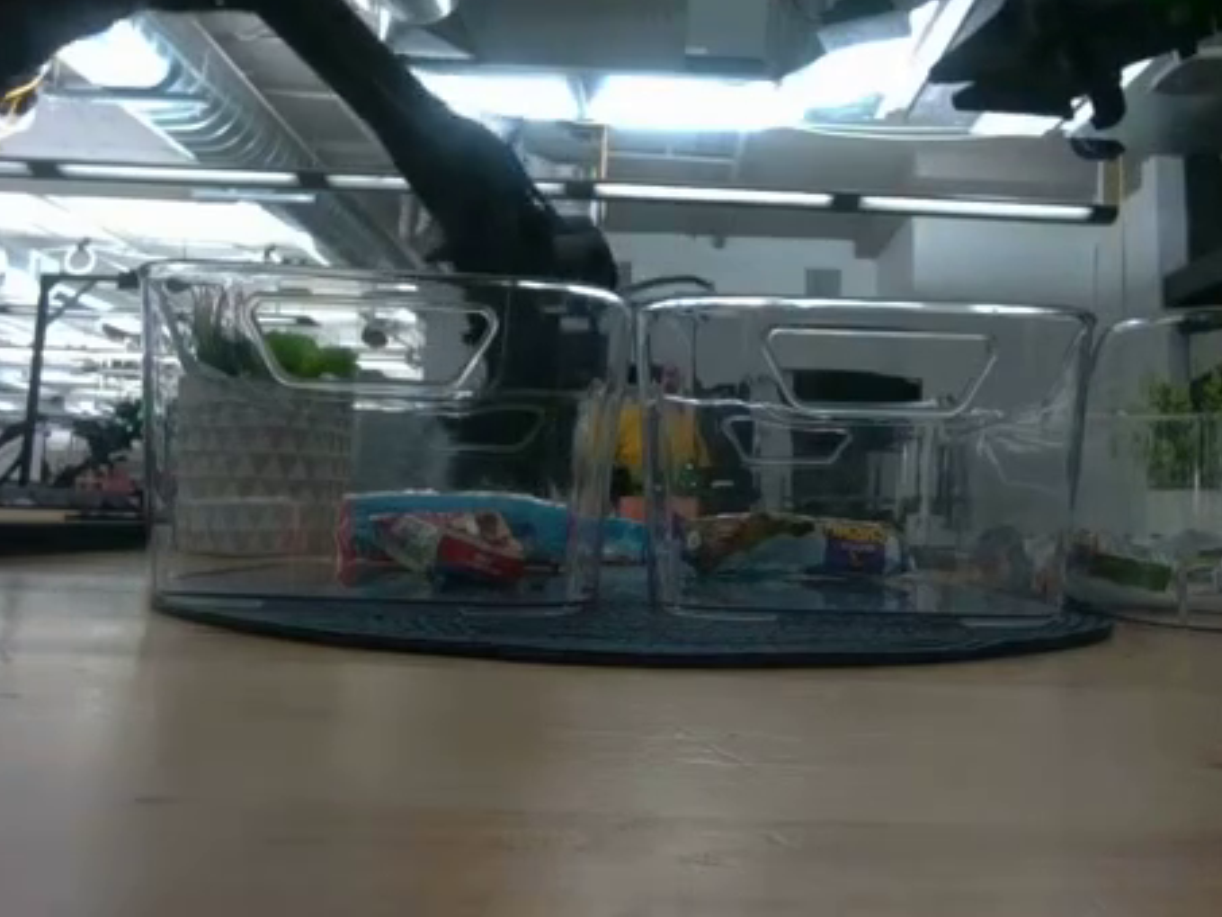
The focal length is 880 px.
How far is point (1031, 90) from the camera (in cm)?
58.5
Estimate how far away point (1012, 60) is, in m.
0.526
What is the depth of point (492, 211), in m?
0.646
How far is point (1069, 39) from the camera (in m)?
0.492
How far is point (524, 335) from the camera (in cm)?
64.8
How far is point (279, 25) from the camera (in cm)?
57.7
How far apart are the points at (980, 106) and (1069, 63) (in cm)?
5.9
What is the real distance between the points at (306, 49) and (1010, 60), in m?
0.452
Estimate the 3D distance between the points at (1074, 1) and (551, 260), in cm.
39.4
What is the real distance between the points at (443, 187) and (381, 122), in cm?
5.9
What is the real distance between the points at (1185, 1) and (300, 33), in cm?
53.6
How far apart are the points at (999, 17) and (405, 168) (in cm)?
41.5
